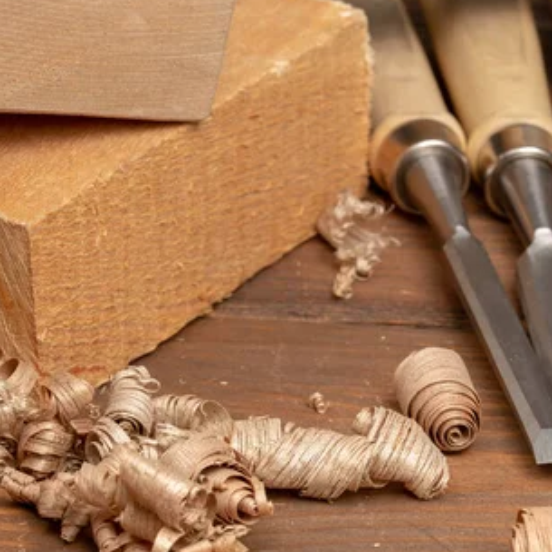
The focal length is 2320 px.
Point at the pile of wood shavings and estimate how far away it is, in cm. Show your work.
Pixel: (353, 239)
Edge pixels: (350, 297), (355, 196)
Span in pixels = sqrt((355 - 350)^2 + (297 - 196)^2) = 101 px
Physical span ≈ 3.1 cm
Distance = focal length * physical span / span in pixels = 2320 * 3.1 / 101 = 71.2 cm
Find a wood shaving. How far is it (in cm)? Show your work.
Pixel: (342, 456)
Edge pixels: (234, 447), (446, 460)
Span in pixels = sqrt((446 - 234)^2 + (460 - 447)^2) = 212 px
Physical span ≈ 5.6 cm
Distance = focal length * physical span / span in pixels = 2320 * 5.6 / 212 = 61.3 cm
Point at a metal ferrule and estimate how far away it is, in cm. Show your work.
Pixel: (408, 154)
Edge pixels: (375, 180), (455, 133)
Span in pixels = sqrt((455 - 375)^2 + (180 - 133)^2) = 93 px
Physical span ≈ 2.9 cm
Distance = focal length * physical span / span in pixels = 2320 * 2.9 / 93 = 72.3 cm
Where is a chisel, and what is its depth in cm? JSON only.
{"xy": [531, 203], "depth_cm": 69.9}
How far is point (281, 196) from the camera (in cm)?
70.8
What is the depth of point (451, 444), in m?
0.634
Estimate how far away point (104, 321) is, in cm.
65.4
